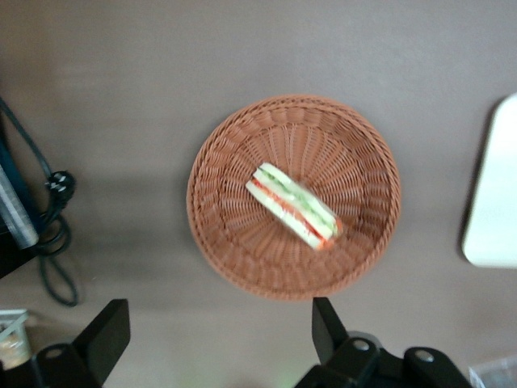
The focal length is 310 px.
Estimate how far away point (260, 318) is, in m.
0.54
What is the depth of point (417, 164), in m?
0.47
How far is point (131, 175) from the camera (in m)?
0.47
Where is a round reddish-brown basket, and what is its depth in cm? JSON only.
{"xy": [233, 242], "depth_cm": 48.4}
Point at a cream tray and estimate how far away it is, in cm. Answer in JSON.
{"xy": [494, 203], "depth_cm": 48.7}
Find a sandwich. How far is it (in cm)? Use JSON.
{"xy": [294, 206], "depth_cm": 38.8}
